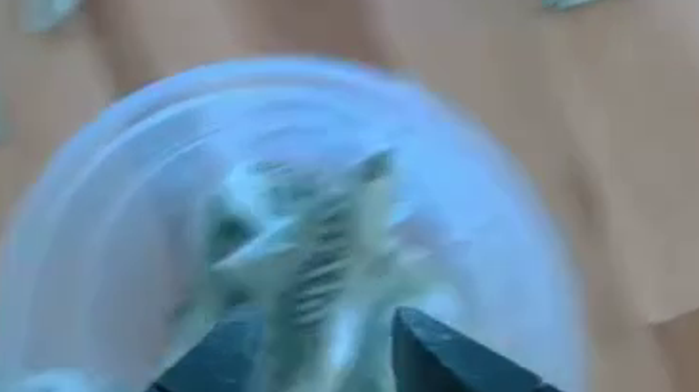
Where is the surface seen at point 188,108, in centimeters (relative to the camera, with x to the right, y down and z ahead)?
(-5.1, -2.8, 19.3)

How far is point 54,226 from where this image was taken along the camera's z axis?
0.634 feet

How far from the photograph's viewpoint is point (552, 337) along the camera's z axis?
7.70 inches

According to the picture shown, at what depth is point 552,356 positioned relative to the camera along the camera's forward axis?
7.69 inches

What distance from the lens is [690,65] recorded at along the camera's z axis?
19.9 centimetres

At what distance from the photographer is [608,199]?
0.20m

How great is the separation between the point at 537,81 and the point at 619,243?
5.5cm

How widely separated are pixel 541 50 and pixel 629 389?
0.11m

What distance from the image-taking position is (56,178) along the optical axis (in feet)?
0.64

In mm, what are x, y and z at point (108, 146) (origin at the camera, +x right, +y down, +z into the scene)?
(-78, -16, 194)

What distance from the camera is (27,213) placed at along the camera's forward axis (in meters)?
0.19

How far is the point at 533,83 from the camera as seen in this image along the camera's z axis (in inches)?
7.79

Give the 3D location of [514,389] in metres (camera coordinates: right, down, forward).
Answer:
(0.019, 0.023, 0.076)

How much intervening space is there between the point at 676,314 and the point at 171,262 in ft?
0.51

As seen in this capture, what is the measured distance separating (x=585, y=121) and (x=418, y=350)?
5.19 inches

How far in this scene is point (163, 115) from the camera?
0.19 m

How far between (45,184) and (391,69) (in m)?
0.12
